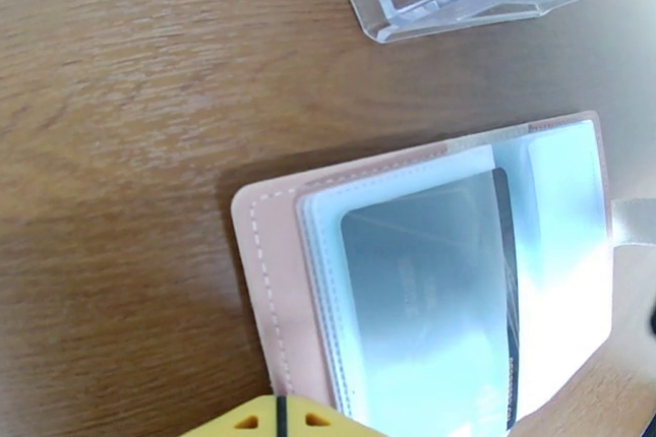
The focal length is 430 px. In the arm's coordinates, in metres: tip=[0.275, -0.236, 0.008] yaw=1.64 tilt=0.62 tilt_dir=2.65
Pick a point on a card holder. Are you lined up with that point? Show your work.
Card holder: pixel (429, 285)
Going straight down, the gripper lands at: (296, 402)
Error right in the image ≈ 0.032 m
Error up in the image ≈ 0.028 m
Image right, in the arm's axes = (cos(yaw), sin(yaw)) = (cos(1.64), sin(1.64)) = (-0.069, 0.998)
Image up, in the arm's axes = (-sin(yaw), cos(yaw)) = (-0.998, -0.069)
Move = error right × image right + error up × image up = 0.032 × (-0.069, 0.998) + 0.028 × (-0.998, -0.069) = (-0.030, 0.030) m
New position = tip + move = (0.275, -0.236) + (-0.030, 0.030) = (0.245, -0.206) m
Distance to move = √((-0.030)² + 0.030²) = 0.042 m
Lined up (within 0.02 m)? 0.042 ≥ 0.02, so no
